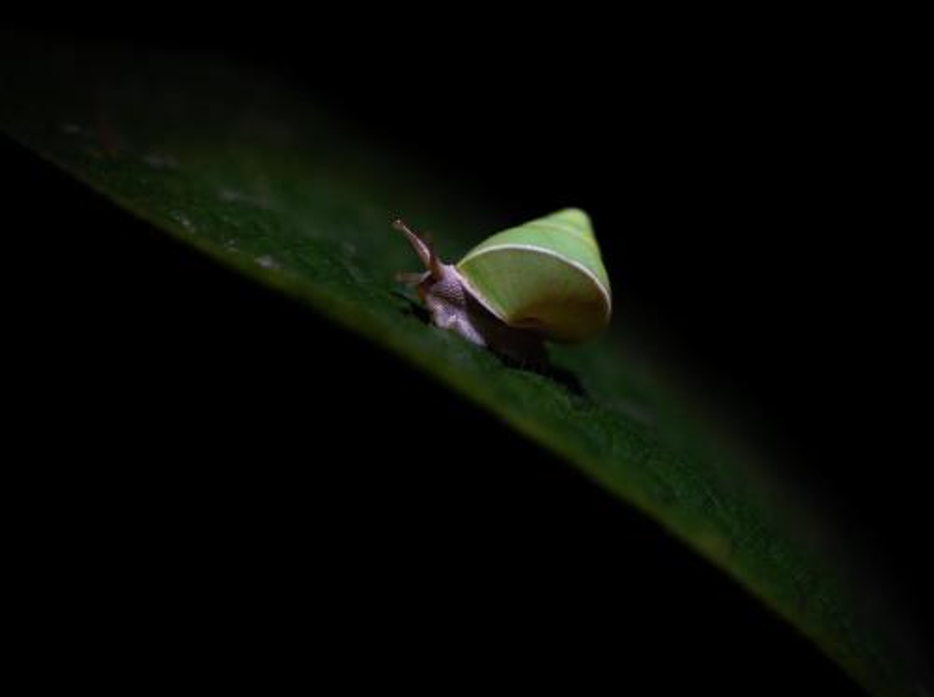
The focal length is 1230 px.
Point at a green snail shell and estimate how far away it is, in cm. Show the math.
Location: (544, 277)
Edge pixels: (466, 256), (609, 296)
Span in the image = √((609 − 466)² + (296 − 256)²) = 148 px
Physical span ≈ 1.5 cm
Depth = focal length × physical span ÷ span in the image = 1230 × 1.5 ÷ 148 = 12.5 cm
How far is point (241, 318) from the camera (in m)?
0.10
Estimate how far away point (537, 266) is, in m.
0.12
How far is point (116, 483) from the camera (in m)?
0.10
